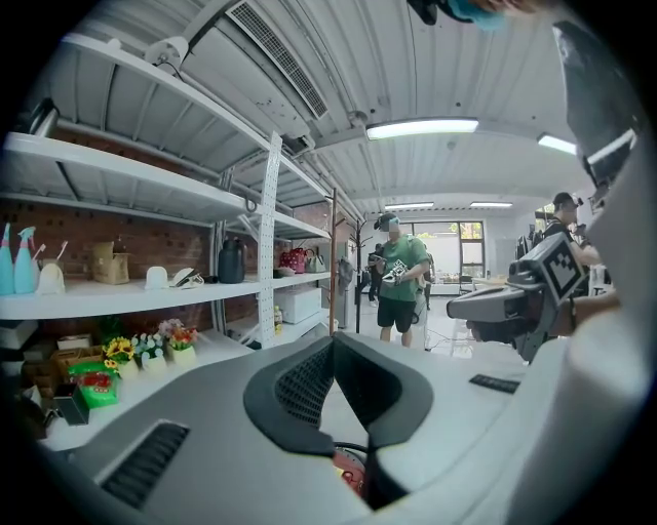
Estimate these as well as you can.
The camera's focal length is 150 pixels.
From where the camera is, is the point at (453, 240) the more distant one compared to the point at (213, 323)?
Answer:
yes
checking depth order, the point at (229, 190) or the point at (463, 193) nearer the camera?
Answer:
the point at (229, 190)
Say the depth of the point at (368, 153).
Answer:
7.0 feet
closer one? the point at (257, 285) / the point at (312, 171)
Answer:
the point at (257, 285)
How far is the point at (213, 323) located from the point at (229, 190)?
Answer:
3.6 feet
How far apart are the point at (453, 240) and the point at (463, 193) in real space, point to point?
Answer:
7.8 feet
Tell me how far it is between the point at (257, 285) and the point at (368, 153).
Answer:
8.2 feet
